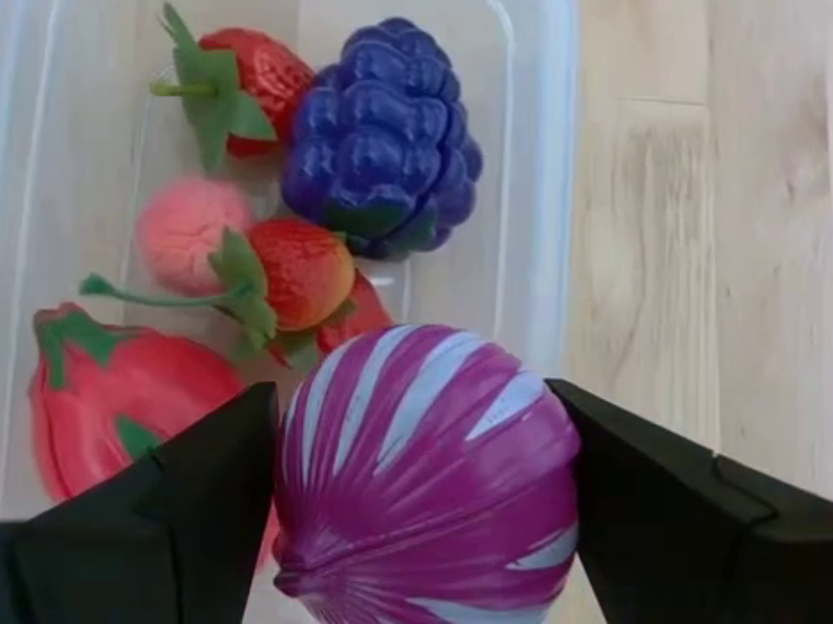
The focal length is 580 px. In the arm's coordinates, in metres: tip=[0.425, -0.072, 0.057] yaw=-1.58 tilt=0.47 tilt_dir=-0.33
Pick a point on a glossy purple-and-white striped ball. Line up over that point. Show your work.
Glossy purple-and-white striped ball: pixel (425, 459)
Where the gripper would land: (408, 406)
Offset right in the image ≈ -0.005 m, ignoring height (the point only appears right of the landing spot because of the viewpoint)
Offset up in the image ≈ -0.004 m
Image right, in the arm's axes = (cos(yaw), sin(yaw)) = (cos(-1.58), sin(-1.58)) = (-0.009, -1.000)
Image up, in the arm's axes = (-sin(yaw), cos(yaw)) = (1.000, -0.009)
Move = offset right * image right + offset up * image up = -0.005 * (-0.009, -1.000) + (-0.004) * (1.000, -0.009) = (-0.004, 0.005) m
New position = tip + move = (0.425, -0.072) + (-0.004, 0.005) = (0.421, -0.067) m
Distance to move = sqrt((-0.004)^2 + 0.005^2) = 0.006 m
Lined up to begin with (within 0.02 m)? 0.006 < 0.02, so yes
